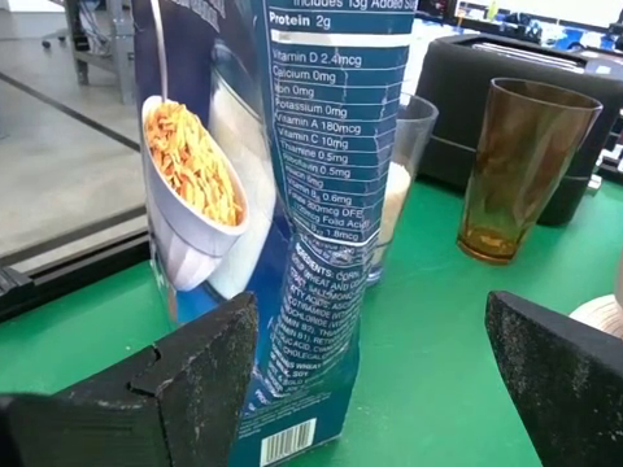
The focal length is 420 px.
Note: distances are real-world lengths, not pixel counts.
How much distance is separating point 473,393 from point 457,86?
35.8cm

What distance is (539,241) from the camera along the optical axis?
0.45 m

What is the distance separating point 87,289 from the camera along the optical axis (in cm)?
32.7

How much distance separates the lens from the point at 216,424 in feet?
0.26

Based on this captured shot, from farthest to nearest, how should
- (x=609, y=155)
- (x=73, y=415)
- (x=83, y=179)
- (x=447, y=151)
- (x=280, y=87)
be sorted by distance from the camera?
(x=83, y=179) → (x=609, y=155) → (x=447, y=151) → (x=280, y=87) → (x=73, y=415)

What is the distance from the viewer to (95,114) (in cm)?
343.8

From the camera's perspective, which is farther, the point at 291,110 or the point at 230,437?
the point at 291,110

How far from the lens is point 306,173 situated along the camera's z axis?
119 mm

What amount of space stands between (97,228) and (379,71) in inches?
93.56

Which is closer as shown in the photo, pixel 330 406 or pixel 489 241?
pixel 330 406

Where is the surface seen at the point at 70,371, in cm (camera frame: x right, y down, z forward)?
(-14.8, 8.5, 26.5)

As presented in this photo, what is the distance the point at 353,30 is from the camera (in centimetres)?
9.8

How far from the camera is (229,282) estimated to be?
190 mm

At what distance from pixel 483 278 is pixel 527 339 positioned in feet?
1.07

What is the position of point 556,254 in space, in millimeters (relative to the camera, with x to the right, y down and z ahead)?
(262, 23, 433)

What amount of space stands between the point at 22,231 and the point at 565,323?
2527mm

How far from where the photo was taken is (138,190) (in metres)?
2.57

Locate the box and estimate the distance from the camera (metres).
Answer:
[306, 195], 0.123 metres
